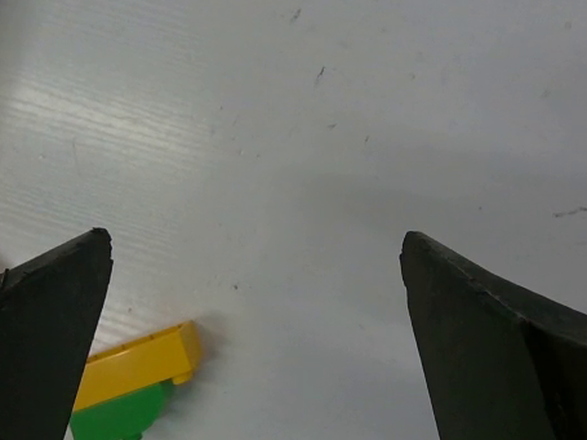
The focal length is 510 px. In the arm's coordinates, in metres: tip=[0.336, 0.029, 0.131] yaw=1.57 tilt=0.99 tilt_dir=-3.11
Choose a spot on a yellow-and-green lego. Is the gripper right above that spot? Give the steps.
Yellow-and-green lego: pixel (127, 390)
Where the gripper would land: (278, 240)
Gap right in the picture ≈ -0.070 m
Gap up in the picture ≈ -0.070 m
Picture right, in the arm's axes = (cos(yaw), sin(yaw)) = (cos(1.57), sin(1.57)) = (0.001, 1.000)
Picture up, in the arm's axes = (-sin(yaw), cos(yaw)) = (-1.000, 0.001)
Move = gap right × picture right + gap up × picture up = -0.070 × (0.001, 1.000) + (-0.070) × (-1.000, 0.001) = (0.070, -0.070) m
Goal = tip + move = (0.336, 0.029) + (0.070, -0.070) = (0.406, -0.041) m
Distance to move = √(0.070² + (-0.070)²) = 0.099 m
Lined up (within 0.02 m)? 0.099 ≥ 0.02, so no
